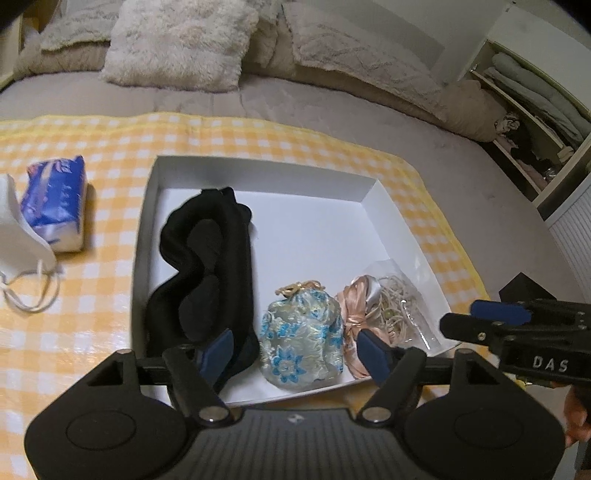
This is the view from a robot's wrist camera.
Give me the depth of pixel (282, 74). Estimated at 68.8 centimetres.
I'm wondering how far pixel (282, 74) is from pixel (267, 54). Just about 8.6 centimetres.
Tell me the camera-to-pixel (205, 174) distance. Approximately 32.2 centimetres.
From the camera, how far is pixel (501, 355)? 11.3 centimetres or so.
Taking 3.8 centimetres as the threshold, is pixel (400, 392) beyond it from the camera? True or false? True
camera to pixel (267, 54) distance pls About 61.5 centimetres.
